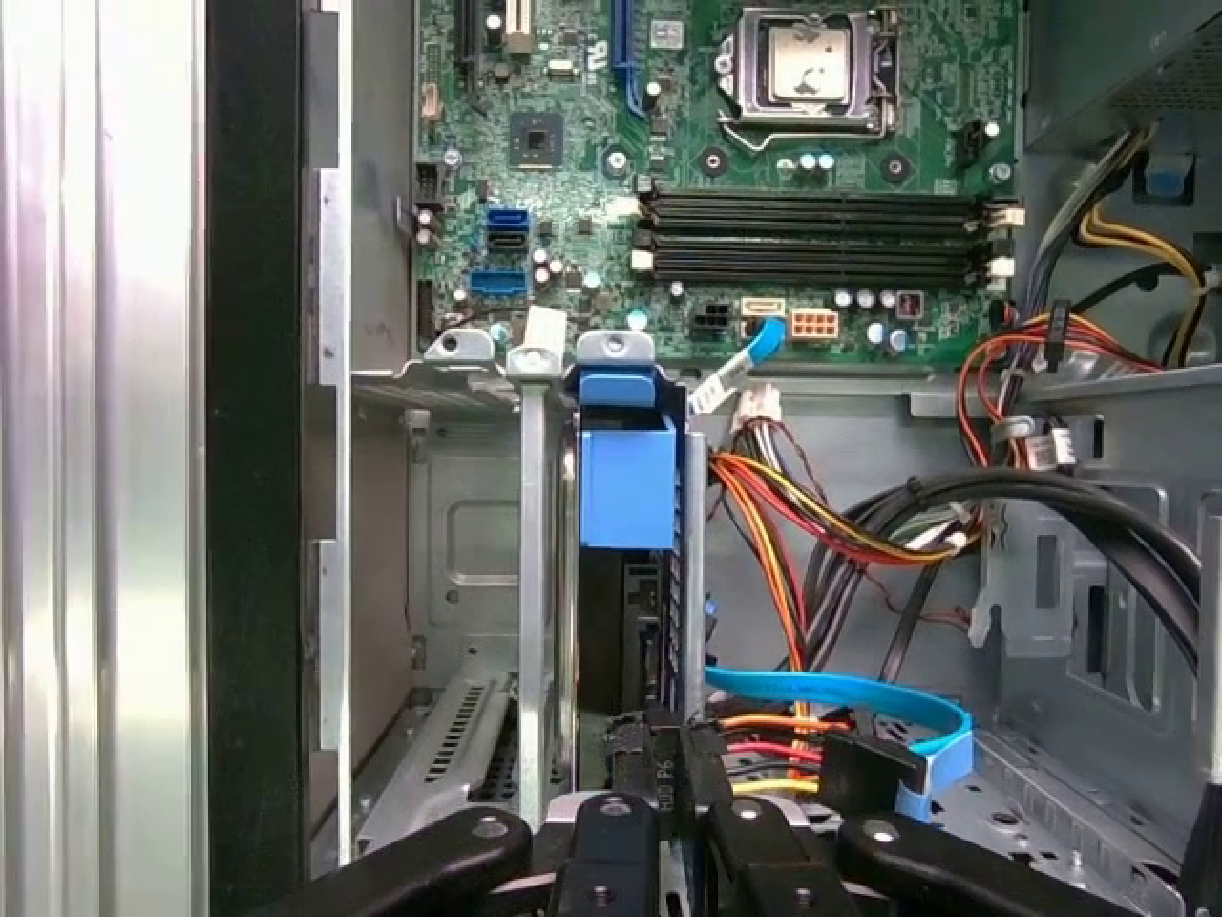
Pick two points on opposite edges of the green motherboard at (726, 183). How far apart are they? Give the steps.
True size ~ 24.6 cm
Edges: (417, 183), (1012, 183)
Size in pixels = 1012 - 417 = 595 px
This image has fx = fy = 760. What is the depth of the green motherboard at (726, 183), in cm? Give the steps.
Distance from the camera = focal length * true size / size in pixels = 760 * 24.6 / 595 = 31.4 cm
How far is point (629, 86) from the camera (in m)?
0.293
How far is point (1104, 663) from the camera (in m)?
0.260
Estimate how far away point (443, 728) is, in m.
0.259
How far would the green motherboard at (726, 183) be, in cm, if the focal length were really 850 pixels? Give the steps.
Distance from the camera = focal length * true size / size in pixels = 850 * 24.6 / 595 = 35.1 cm
